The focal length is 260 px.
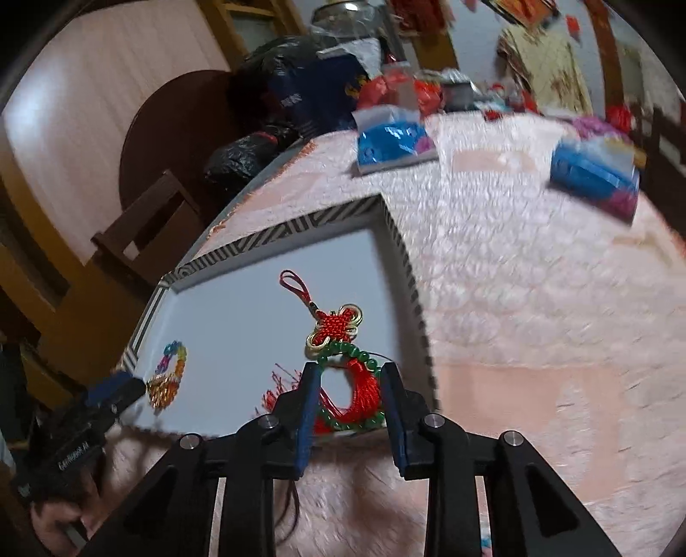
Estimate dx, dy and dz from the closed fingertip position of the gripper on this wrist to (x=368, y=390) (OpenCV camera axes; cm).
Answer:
(1.4, 1.9, 3.3)

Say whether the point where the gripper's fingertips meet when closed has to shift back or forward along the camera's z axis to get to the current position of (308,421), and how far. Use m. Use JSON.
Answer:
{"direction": "back", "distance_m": 0.046}

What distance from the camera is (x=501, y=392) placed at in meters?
0.138

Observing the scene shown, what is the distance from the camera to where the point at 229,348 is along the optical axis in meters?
0.237

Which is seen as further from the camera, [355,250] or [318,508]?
[355,250]

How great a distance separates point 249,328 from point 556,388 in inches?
10.27

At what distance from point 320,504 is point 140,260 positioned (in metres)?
0.791

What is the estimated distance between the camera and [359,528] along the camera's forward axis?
0.112m

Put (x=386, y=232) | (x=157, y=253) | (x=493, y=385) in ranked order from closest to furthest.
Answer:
(x=493, y=385) → (x=386, y=232) → (x=157, y=253)

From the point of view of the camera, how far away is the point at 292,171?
20.96 inches

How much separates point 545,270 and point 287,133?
3.635 ft

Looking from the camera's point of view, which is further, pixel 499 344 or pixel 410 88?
pixel 410 88

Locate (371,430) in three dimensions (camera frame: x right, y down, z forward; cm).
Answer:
(1.4, 6.6, 12.7)

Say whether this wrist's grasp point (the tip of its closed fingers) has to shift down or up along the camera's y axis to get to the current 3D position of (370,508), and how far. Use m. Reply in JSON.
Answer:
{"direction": "down", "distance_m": 0.081}

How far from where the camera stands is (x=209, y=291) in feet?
1.032

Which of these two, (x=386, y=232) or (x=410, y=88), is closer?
(x=386, y=232)

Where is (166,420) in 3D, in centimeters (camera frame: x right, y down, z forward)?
(-17.9, 11.6, 20.3)

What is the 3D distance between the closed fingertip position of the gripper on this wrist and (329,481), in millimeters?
74

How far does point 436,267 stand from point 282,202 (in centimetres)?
31.4

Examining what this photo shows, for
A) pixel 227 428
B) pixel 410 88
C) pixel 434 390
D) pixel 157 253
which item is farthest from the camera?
pixel 157 253

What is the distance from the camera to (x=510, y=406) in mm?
130

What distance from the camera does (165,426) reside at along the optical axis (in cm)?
19.8

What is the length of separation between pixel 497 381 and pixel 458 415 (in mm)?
34

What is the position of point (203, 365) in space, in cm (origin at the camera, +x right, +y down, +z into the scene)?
(-14.2, 6.1, 23.4)

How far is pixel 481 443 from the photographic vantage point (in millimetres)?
68

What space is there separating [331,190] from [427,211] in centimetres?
17.8

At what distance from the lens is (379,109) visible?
344 millimetres
